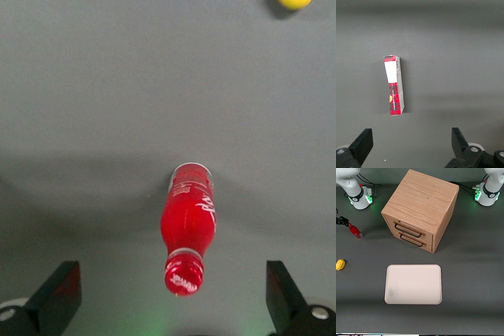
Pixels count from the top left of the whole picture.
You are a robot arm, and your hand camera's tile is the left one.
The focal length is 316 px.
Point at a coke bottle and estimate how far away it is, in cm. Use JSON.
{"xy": [189, 227], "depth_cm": 24.0}
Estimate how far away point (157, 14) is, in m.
0.332
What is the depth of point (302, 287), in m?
0.441
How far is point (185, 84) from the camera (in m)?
0.355
